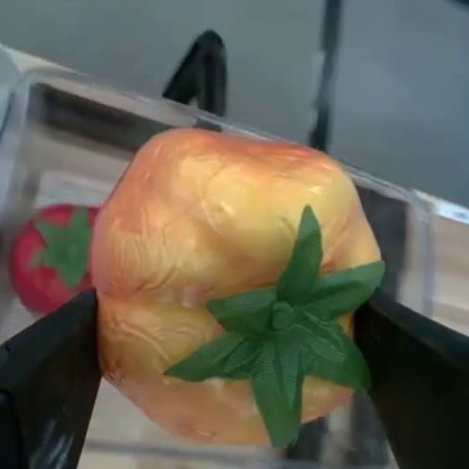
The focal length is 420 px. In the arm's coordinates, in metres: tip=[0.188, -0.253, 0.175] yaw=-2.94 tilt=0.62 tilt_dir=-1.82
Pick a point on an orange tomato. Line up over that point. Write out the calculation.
Orange tomato: at (236, 282)
Going straight down, the gripper lands at: (228, 308)
Offset right in the picture ≈ -0.008 m
Offset up in the picture ≈ 0.005 m
Picture right, in the arm's axes = (cos(yaw), sin(yaw)) = (cos(-2.94), sin(-2.94)) = (-0.980, -0.200)
Picture up, in the arm's axes = (-sin(yaw), cos(yaw)) = (0.200, -0.980)
Move = offset right × picture right + offset up × picture up = -0.008 × (-0.980, -0.200) + 0.005 × (0.200, -0.980) = (0.009, -0.003) m
Target = tip + move = (0.188, -0.253) + (0.009, -0.003) = (0.197, -0.256) m
Distance to move = √(0.009² + (-0.003)²) = 0.009 m
Lined up before moving (within 0.02 m)? 0.009 < 0.02, so yes
